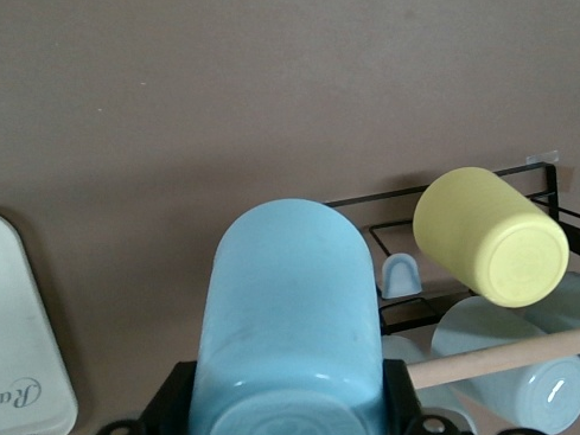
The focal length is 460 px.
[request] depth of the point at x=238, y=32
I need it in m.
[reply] 0.36 metres
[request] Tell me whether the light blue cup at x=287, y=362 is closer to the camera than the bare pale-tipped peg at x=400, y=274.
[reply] yes
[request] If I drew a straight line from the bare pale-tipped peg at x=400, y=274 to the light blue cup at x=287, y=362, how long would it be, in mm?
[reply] 142 millimetres
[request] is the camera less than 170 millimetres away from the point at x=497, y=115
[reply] no
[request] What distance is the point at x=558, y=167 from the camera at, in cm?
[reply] 40 centimetres
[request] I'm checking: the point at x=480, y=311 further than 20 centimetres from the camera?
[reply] yes
